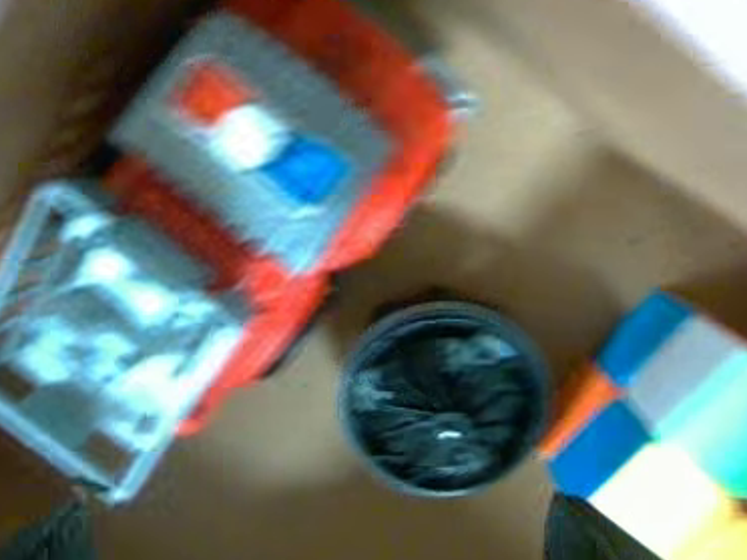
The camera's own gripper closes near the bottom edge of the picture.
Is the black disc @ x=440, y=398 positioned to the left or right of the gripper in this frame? right
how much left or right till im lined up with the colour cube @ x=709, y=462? right: 8.4 cm
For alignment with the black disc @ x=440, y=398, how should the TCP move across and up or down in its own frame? right: 3.7 cm; down: 2.6 cm
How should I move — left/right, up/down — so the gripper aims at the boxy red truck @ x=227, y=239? left: 1.3 cm; up: 3.3 cm
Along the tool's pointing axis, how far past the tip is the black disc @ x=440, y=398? 7.6 cm
